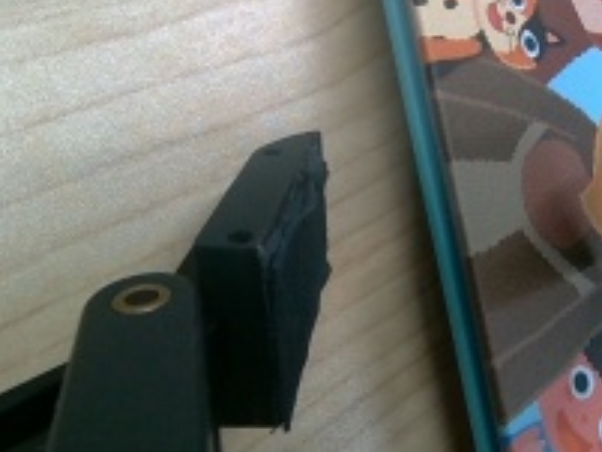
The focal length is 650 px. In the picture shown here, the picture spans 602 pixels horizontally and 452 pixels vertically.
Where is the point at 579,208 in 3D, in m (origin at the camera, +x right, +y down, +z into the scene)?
(0.045, -0.003, 0.100)

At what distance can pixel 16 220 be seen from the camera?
0.320 ft

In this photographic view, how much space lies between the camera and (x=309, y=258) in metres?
0.087

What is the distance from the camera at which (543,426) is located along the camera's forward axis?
3.69 inches

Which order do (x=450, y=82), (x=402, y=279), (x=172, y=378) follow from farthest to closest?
(x=402, y=279) → (x=450, y=82) → (x=172, y=378)

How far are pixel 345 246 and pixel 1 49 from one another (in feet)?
0.196

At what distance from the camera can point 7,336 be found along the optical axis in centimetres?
9.6

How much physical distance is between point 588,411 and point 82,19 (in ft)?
0.320

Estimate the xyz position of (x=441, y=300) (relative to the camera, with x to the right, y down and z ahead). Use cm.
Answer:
(2.6, 1.4, 11.8)

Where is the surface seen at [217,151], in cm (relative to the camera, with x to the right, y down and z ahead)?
(-1.3, -1.2, 10.8)

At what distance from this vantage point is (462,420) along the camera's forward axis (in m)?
0.117

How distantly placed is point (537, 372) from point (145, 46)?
79 millimetres

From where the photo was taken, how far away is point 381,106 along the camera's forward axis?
118mm

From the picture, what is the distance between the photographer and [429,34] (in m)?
0.096

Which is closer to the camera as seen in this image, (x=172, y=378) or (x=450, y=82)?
(x=172, y=378)

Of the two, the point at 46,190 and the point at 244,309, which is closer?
the point at 244,309

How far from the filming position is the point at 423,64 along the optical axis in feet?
0.314

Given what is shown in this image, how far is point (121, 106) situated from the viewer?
0.104m

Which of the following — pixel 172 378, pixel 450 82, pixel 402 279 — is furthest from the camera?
pixel 402 279

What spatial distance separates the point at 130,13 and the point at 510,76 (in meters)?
0.061

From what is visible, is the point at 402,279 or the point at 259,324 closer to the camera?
the point at 259,324
